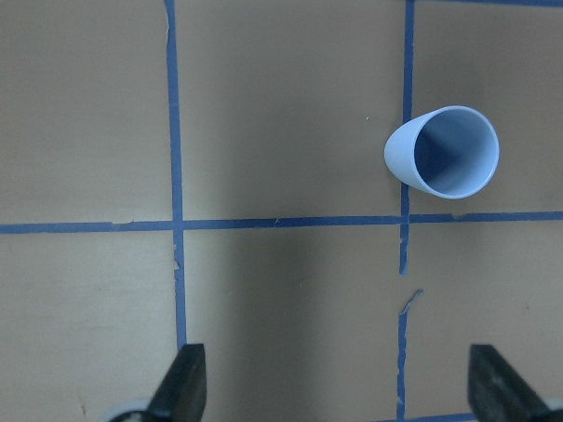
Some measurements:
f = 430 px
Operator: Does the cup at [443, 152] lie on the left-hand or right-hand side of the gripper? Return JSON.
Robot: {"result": "right"}
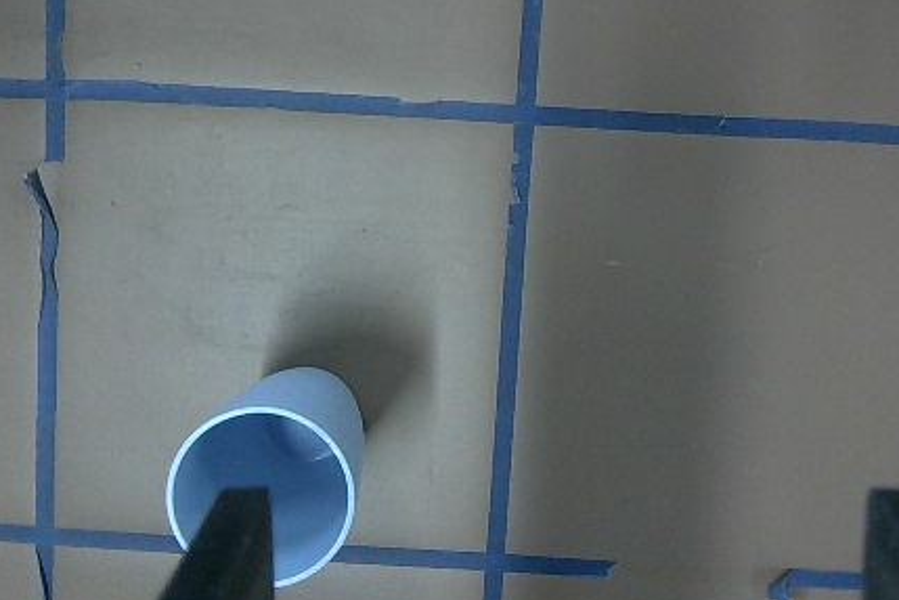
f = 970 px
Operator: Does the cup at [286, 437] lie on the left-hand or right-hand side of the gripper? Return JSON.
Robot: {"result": "left"}
